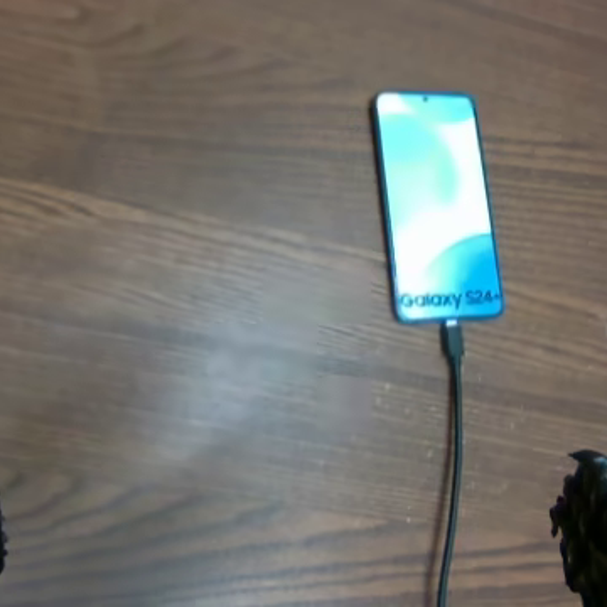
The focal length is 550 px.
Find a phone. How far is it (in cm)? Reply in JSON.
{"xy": [434, 177], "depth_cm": 36.4}
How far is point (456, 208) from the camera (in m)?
0.364
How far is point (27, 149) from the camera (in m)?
0.326
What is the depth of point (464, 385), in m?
0.352
